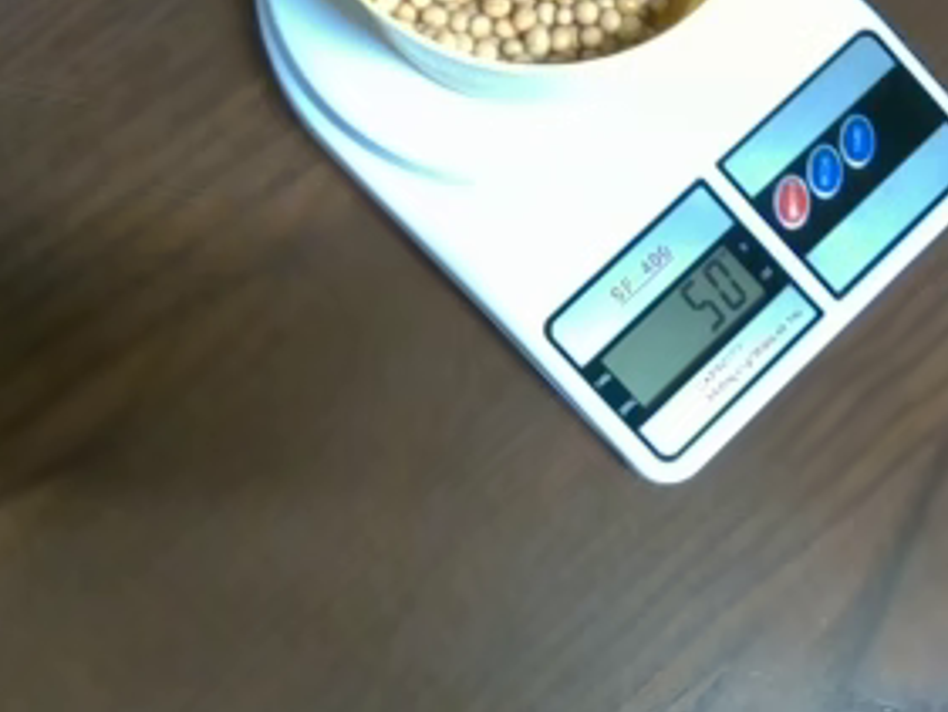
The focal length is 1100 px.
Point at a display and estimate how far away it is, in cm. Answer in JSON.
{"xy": [713, 298], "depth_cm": 32.8}
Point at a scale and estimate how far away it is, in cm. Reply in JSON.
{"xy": [676, 221], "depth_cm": 32.7}
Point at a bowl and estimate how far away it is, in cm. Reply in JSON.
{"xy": [487, 82], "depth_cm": 28.1}
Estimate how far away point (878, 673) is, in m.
0.33
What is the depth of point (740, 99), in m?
0.33
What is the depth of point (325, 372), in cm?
33.7
